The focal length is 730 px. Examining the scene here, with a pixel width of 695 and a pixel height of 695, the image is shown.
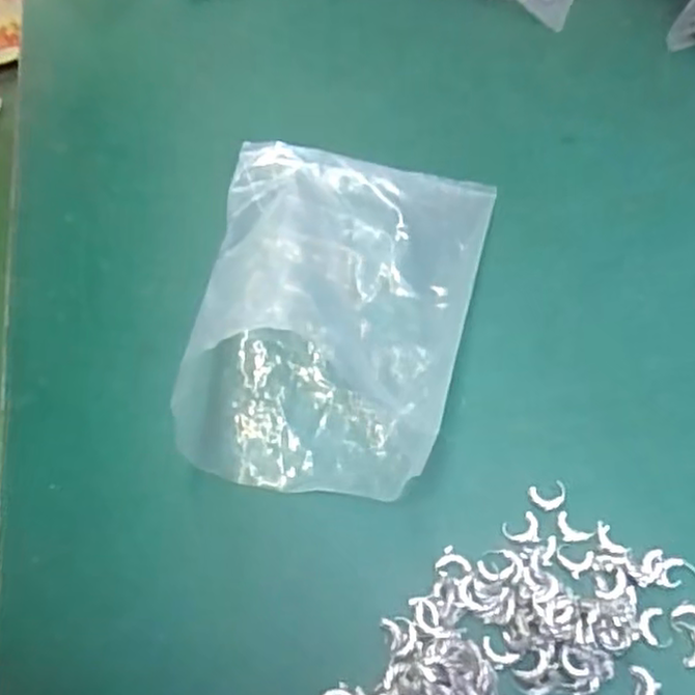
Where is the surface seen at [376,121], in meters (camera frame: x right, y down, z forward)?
(0.018, -0.139, 0.451)

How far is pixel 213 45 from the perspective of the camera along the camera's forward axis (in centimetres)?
50.8

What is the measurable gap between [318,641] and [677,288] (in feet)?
0.779

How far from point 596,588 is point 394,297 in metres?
0.163

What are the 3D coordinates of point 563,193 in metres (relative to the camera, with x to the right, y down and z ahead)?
(0.120, -0.086, 0.407)

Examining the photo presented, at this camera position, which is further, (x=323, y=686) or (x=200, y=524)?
(x=200, y=524)

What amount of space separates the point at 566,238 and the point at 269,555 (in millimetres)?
226

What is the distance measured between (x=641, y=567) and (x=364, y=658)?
0.111 m

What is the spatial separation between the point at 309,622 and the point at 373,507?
0.052 metres

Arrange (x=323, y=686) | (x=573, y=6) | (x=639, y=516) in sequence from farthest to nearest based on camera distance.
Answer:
(x=573, y=6), (x=639, y=516), (x=323, y=686)

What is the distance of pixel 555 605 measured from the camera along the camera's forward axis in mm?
269

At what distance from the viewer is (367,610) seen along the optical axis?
0.914ft

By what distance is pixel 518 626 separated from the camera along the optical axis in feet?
0.891

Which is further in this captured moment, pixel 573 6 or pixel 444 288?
pixel 573 6

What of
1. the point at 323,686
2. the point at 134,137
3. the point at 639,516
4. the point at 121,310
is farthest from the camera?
the point at 134,137

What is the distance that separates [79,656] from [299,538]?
9.2 centimetres

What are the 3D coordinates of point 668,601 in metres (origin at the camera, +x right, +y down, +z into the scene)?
(0.121, 0.095, 0.275)

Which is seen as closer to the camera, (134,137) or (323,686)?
(323,686)

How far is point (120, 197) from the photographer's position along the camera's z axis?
0.421 m

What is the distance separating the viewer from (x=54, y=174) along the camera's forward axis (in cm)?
43.0

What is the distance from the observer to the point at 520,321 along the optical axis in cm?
35.8

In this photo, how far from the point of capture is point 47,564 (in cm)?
30.0

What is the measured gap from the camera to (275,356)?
1.151 ft
